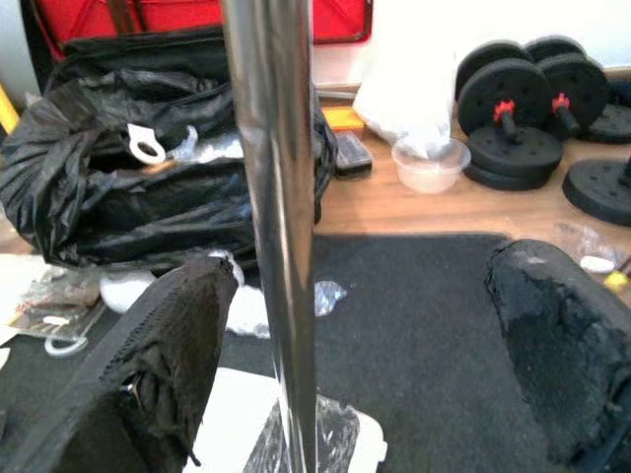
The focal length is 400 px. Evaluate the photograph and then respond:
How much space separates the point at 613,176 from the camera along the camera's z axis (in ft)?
2.64

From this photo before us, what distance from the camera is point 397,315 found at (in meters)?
0.60

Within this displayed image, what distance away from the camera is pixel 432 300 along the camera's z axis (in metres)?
0.62

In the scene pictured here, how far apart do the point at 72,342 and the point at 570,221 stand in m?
0.88

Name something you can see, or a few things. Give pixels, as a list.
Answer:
- pole (274, 226)

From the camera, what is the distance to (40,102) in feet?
2.16

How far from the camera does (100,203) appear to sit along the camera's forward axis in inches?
22.91

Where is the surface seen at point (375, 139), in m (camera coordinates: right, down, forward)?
(0.155, -0.241, 1.049)

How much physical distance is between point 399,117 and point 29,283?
32.07 inches

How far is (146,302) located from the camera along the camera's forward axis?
3.01 inches

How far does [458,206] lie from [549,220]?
0.549 feet

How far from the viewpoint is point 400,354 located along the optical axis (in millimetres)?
552

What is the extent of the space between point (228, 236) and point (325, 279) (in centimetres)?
17.5

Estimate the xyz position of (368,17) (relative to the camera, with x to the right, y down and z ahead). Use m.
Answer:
(0.131, -0.537, 1.002)

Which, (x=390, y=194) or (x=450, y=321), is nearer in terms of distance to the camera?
(x=450, y=321)

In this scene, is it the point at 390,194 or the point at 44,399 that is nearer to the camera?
the point at 44,399

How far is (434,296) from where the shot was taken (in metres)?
0.63

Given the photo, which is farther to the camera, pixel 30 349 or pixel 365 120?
pixel 365 120
